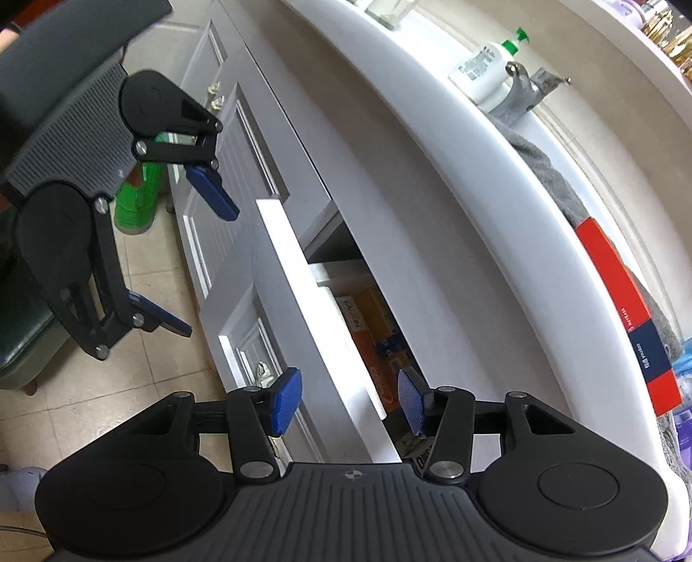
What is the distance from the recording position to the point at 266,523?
4.3 centimetres

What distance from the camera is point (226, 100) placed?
46.9cm

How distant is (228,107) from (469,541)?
0.637 meters

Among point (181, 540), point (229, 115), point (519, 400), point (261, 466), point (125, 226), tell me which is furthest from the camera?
point (125, 226)

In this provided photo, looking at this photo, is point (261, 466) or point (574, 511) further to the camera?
point (261, 466)

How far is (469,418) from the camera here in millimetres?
79

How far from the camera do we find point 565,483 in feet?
0.146

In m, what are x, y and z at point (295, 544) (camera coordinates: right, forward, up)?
(-0.007, 0.039, -0.036)

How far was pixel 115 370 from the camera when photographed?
62.8 cm

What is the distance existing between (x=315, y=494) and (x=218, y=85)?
0.681 m

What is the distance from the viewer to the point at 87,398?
0.556 metres

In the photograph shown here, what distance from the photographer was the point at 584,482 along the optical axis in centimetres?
4.3

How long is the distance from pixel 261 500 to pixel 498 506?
42mm

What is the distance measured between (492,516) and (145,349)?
84.4 cm

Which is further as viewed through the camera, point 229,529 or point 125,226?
point 125,226

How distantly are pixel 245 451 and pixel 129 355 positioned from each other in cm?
79.5

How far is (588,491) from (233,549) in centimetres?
6.5

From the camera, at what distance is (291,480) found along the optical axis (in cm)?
5.4

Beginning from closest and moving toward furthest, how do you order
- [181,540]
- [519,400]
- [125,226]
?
1. [181,540]
2. [519,400]
3. [125,226]

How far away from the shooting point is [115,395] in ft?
1.975

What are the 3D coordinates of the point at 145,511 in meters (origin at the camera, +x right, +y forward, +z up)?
(-0.035, 0.041, -0.036)

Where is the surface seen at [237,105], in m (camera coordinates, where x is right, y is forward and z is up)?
(-0.183, 0.450, 0.358)
